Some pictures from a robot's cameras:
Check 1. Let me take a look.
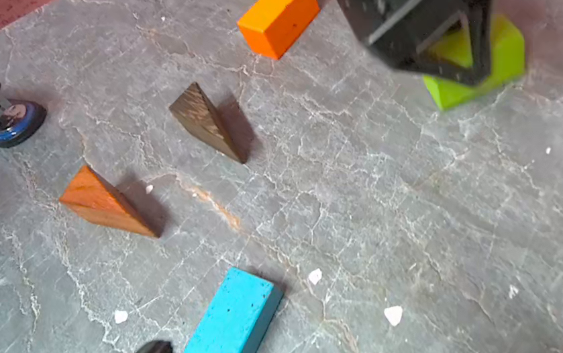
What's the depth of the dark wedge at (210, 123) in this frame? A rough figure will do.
I'd estimate 31 cm.

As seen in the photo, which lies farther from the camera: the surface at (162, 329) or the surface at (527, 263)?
The surface at (162, 329), it's more distant.

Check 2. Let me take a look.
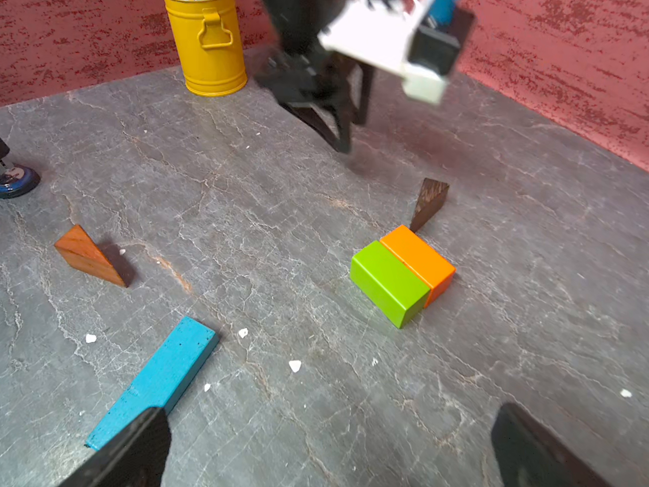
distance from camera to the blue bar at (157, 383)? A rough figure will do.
About 23 cm.

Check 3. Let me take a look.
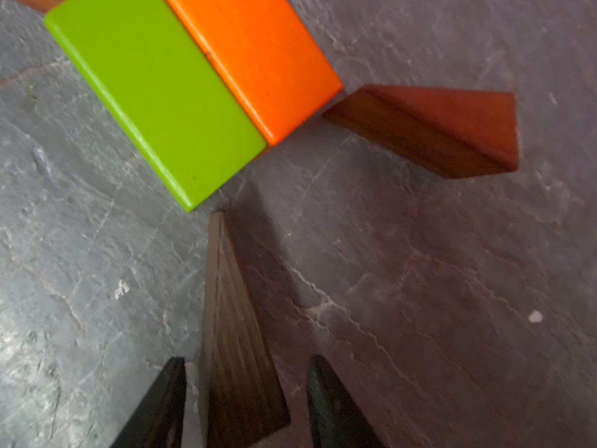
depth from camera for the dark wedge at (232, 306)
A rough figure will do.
Estimated at 9 cm.

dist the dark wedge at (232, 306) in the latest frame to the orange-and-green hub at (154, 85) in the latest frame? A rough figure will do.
Somewhere around 6 cm.

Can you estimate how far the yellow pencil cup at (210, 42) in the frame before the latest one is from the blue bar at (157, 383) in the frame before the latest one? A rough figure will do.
Just about 40 cm.

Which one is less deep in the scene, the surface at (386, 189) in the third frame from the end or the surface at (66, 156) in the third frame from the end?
The nearer one is the surface at (386, 189) in the third frame from the end.

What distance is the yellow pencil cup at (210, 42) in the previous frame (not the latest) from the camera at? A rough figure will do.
Depth: 44 cm.

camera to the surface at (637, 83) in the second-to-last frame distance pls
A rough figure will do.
Approximately 40 cm.

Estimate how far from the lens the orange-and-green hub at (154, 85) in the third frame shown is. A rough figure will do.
It's roughly 8 cm from the lens.

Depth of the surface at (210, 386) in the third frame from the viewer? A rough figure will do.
That's 8 cm.

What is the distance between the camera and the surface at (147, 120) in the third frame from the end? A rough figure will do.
39 cm.

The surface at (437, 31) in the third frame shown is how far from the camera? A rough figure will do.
About 15 cm.

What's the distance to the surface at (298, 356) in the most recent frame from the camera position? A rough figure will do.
12 cm from the camera.

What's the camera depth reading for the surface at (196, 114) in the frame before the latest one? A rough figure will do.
It's about 46 cm away.

